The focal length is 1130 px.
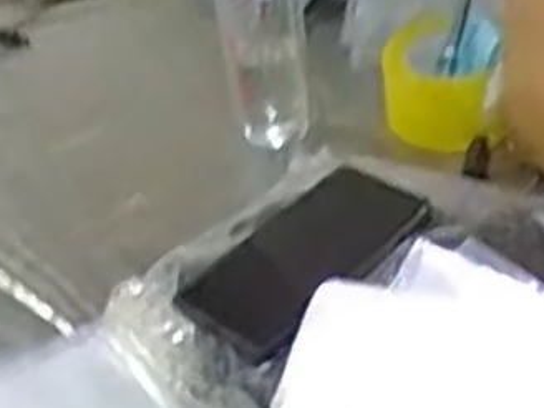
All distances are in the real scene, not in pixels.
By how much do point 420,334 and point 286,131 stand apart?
0.429m

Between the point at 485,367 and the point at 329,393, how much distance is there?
0.081 metres

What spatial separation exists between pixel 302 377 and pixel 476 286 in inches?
3.94

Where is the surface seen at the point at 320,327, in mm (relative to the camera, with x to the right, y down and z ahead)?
(25, 63, 580)

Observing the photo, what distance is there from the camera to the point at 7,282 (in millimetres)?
867

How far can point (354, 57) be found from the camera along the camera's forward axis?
1.035 m

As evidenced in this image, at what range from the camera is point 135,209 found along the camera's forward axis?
2.973 ft

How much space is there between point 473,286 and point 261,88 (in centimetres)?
42.5

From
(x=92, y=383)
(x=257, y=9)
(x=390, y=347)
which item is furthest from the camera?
(x=257, y=9)

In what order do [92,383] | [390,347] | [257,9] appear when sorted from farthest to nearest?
[257,9] > [92,383] > [390,347]

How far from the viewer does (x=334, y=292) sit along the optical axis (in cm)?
58.7

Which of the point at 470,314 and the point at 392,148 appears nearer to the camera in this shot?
the point at 470,314

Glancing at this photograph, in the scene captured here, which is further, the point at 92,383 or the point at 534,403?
the point at 92,383

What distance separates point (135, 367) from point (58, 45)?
24.42 inches

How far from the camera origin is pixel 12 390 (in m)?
0.697

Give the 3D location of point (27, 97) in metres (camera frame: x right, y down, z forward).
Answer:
(-0.257, -0.113, 1.195)

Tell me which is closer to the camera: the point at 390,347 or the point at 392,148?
the point at 390,347

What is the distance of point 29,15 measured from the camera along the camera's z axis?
1227 mm

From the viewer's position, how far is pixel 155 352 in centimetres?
68.6

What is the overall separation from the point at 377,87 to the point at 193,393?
16.07 inches

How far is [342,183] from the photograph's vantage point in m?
0.734

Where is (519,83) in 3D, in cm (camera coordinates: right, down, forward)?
(19.2, -9.3, 87.1)

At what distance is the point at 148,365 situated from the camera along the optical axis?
689mm
